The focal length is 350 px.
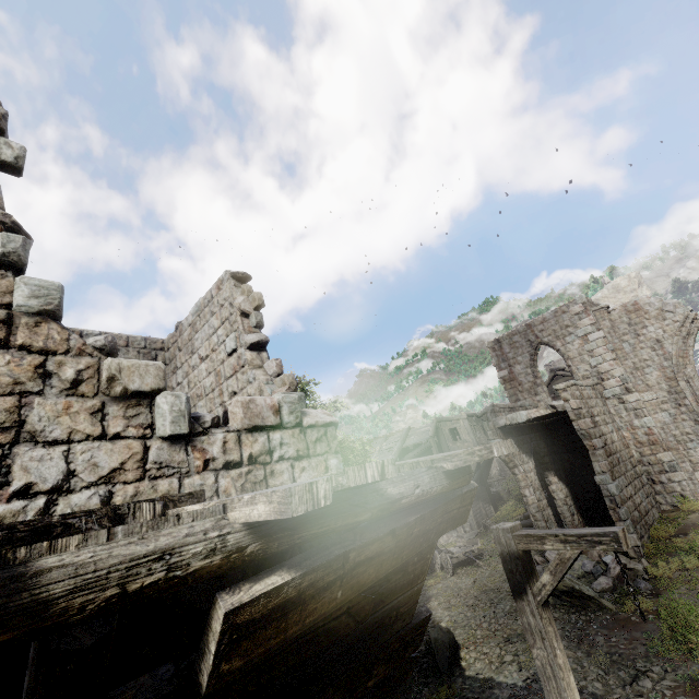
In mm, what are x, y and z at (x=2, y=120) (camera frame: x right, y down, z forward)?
(-3721, -2455, 3750)

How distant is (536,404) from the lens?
19984mm

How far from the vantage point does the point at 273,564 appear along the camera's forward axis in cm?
208

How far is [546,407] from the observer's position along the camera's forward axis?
1531 centimetres

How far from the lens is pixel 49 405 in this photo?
3.08 m

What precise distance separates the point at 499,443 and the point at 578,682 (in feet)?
31.5

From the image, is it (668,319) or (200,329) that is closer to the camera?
(200,329)

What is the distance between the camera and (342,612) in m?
2.63

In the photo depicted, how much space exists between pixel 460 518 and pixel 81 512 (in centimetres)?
342

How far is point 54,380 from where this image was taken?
10.4ft

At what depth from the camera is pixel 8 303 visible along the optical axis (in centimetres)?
319

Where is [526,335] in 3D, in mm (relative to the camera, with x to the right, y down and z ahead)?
(10601, -815, 20875)

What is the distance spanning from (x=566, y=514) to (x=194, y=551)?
66.5 ft

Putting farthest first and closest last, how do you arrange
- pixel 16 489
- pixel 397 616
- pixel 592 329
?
pixel 592 329, pixel 397 616, pixel 16 489

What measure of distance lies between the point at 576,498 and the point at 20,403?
72.8ft

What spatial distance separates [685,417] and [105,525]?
2173 cm

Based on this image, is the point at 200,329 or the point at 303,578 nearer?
the point at 303,578

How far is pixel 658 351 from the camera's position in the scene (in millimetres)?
16688

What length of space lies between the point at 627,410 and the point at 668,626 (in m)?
10.7

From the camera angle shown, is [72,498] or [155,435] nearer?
[72,498]

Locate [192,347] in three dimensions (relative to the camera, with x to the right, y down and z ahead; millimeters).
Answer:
(-3836, -40, 8555)

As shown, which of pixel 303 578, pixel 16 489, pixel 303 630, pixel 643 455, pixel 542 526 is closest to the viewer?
pixel 303 578

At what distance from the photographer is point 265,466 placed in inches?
167
